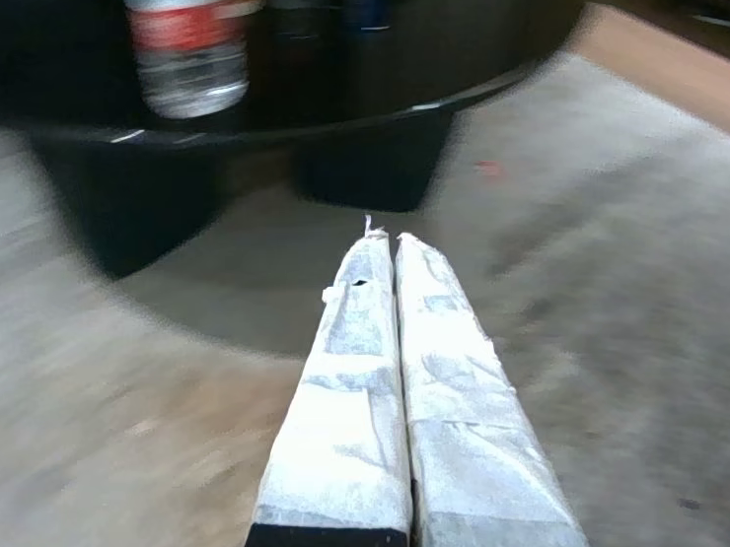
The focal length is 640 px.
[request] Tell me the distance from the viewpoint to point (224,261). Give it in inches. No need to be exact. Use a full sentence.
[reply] From where the picture was taken, point (224,261) is about 39 inches away.
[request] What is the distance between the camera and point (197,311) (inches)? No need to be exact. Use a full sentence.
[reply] The depth of point (197,311) is 36 inches.
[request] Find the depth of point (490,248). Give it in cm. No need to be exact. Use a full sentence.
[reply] In camera coordinates, point (490,248) has a depth of 106 centimetres.
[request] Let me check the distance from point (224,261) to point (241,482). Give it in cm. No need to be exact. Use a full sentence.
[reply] Going straight from point (224,261) to point (241,482) covers 37 centimetres.
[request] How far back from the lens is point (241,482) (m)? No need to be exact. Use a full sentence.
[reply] The range from the camera to point (241,482) is 0.75 metres.
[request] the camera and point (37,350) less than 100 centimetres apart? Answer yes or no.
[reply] yes
